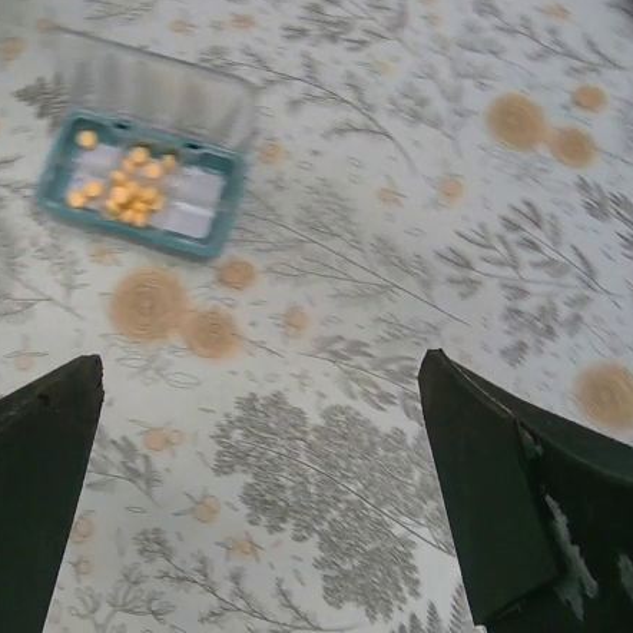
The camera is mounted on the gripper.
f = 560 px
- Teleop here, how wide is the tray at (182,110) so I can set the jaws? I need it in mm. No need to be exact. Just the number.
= 114
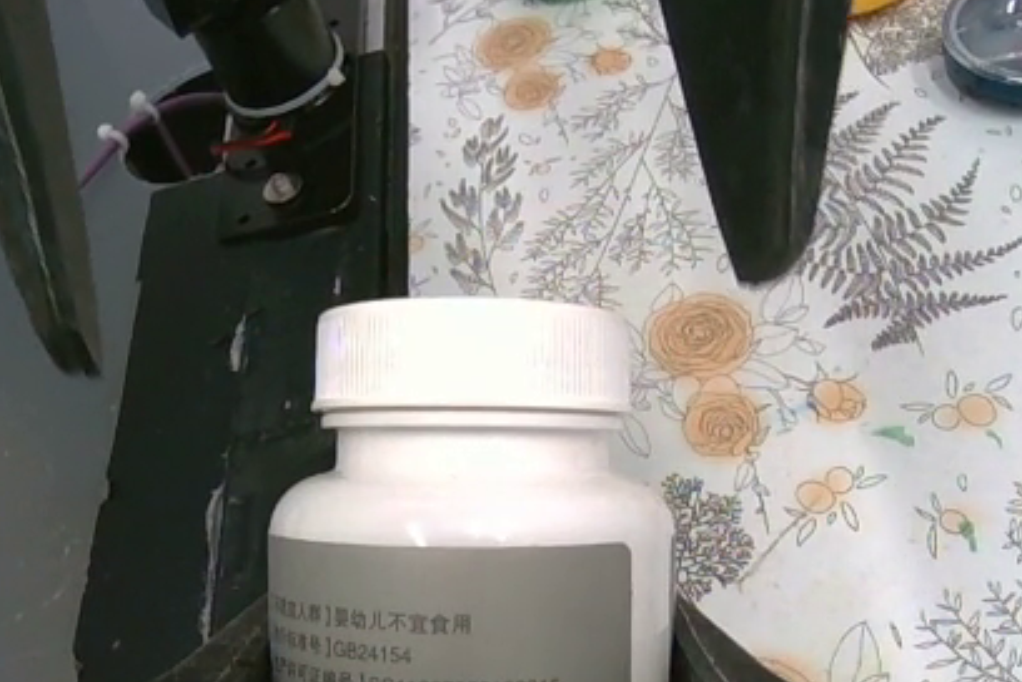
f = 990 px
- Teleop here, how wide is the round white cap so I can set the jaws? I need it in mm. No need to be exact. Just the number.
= 12
